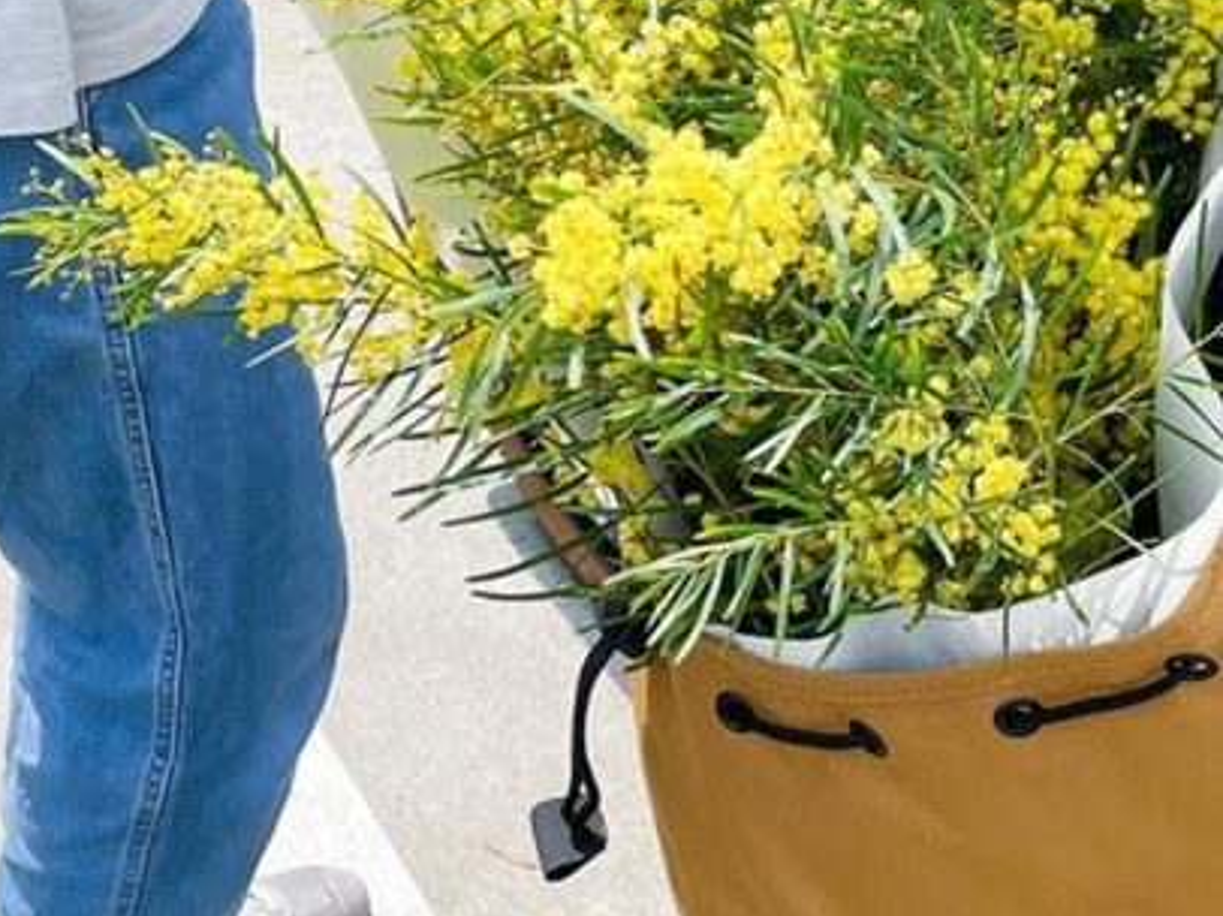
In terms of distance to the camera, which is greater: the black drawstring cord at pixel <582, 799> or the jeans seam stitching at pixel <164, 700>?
I'd go with the jeans seam stitching.
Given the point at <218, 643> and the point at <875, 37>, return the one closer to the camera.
The nearer one is the point at <875, 37>.
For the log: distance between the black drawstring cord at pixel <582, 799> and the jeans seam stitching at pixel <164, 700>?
It comes to 0.61 m.
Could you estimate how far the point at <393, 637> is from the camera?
About 3.56 m.
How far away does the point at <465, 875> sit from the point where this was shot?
Estimated at 3.23 m.
